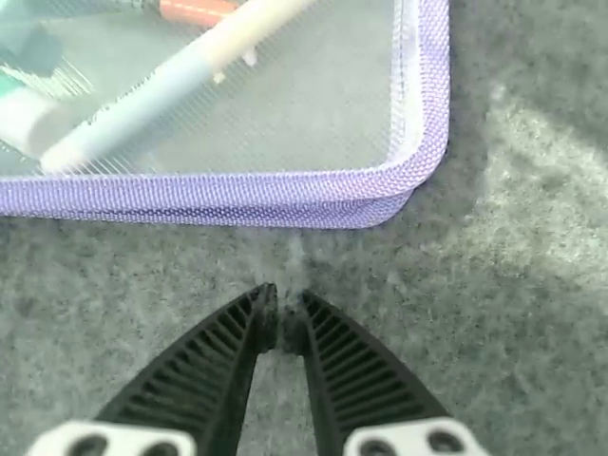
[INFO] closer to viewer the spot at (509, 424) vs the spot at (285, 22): The spot at (509, 424).
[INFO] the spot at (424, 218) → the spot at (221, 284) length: 7.0 cm.
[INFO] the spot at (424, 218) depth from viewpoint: 14.3 cm.
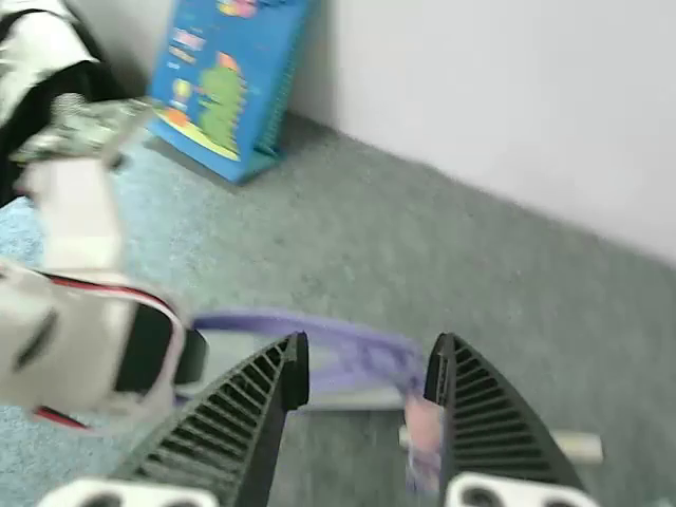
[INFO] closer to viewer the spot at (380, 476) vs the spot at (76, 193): The spot at (76, 193).
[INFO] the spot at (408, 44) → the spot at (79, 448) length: 47.8 cm.
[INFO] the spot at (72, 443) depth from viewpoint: 37.1 cm.
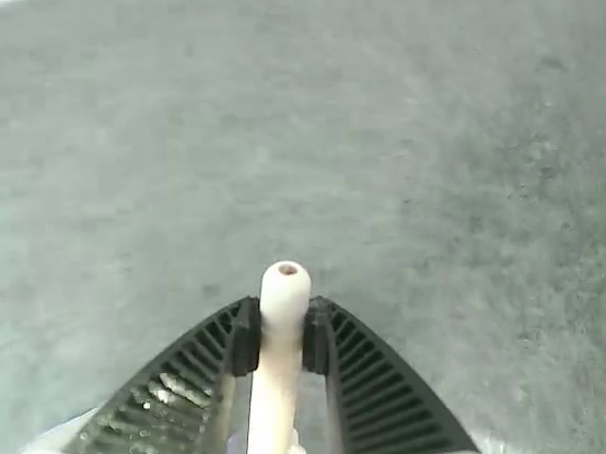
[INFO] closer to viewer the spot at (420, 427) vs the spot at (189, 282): The spot at (420, 427).
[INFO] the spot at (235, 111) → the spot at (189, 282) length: 10.9 cm.
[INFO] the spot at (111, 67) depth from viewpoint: 33.7 cm.
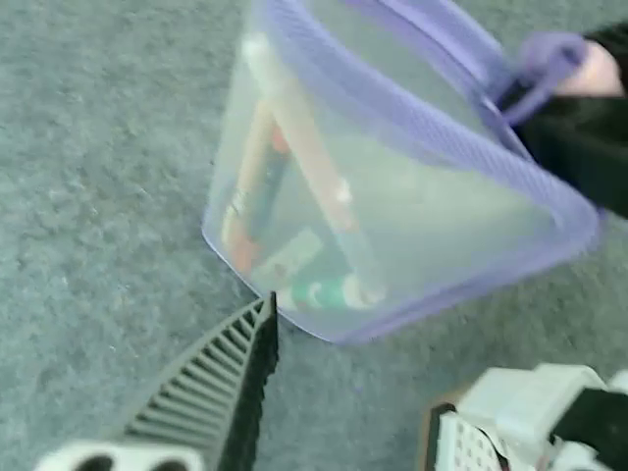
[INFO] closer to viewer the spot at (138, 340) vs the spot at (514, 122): The spot at (514, 122).
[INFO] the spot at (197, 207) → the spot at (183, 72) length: 10.3 cm.
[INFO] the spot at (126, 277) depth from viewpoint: 27.8 cm.
